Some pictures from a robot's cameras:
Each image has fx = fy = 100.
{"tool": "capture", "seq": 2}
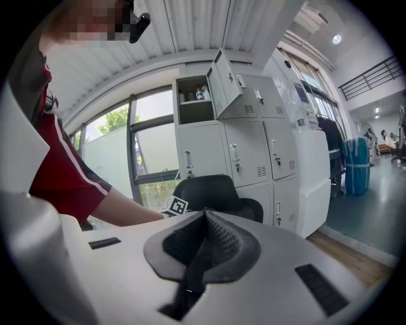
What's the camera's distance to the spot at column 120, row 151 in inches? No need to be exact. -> approximately 53 inches
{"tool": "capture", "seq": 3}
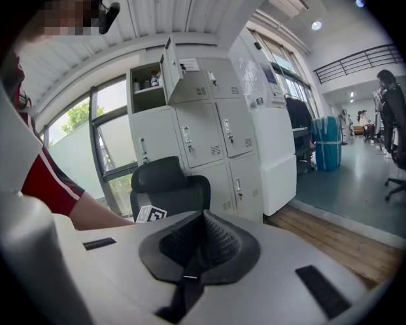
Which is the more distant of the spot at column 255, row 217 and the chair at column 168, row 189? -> the spot at column 255, row 217
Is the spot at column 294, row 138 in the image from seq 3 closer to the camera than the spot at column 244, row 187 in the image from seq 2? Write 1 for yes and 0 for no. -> 0
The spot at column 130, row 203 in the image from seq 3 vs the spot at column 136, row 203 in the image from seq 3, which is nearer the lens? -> the spot at column 136, row 203 in the image from seq 3
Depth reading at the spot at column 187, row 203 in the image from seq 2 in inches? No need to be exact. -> approximately 14 inches
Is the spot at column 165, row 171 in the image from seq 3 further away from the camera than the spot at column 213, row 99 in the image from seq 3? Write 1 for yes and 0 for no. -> 0
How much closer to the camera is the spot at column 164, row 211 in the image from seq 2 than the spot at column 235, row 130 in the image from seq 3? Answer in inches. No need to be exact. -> 17 inches
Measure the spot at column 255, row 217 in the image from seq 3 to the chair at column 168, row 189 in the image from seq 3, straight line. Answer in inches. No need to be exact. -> approximately 36 inches
